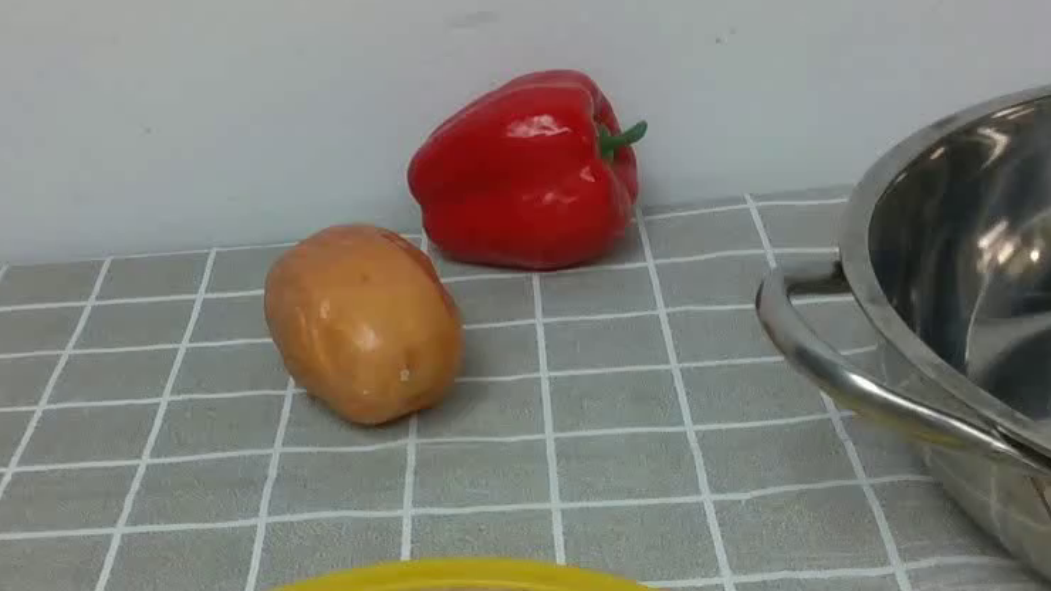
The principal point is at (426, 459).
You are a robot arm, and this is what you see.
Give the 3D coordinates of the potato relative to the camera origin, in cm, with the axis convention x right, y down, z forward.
-2.1, -4.5, 41.7

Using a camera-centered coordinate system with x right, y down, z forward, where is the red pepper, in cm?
3.9, -11.1, 49.2

